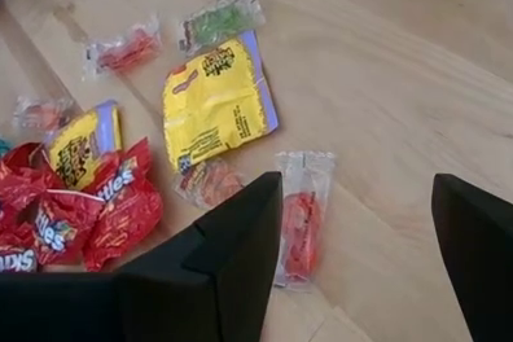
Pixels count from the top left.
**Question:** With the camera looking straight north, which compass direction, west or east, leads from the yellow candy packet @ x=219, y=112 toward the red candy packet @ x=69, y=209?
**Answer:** west

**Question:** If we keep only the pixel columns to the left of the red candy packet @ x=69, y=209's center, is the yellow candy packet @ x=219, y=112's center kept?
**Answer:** no

